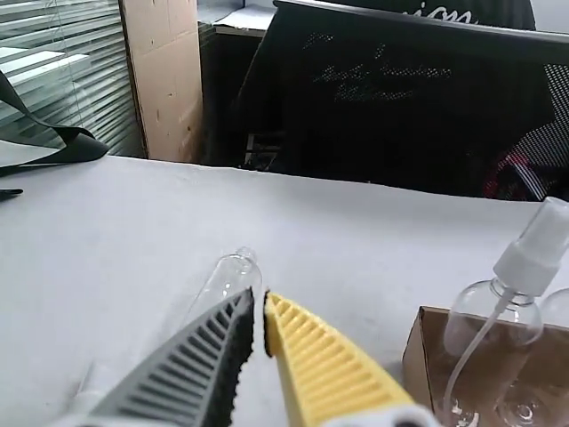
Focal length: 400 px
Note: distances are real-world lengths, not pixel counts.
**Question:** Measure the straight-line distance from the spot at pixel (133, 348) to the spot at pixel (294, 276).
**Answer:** 13.5 centimeters

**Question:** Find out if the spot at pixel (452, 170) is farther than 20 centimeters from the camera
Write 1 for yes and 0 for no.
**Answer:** 1

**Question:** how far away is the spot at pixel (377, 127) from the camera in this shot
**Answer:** 55.2 centimeters

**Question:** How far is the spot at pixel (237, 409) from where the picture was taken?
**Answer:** 24.1 centimeters

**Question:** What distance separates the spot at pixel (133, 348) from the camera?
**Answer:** 27.2 centimeters

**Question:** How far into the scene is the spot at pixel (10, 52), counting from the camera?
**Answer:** 66.2 centimeters

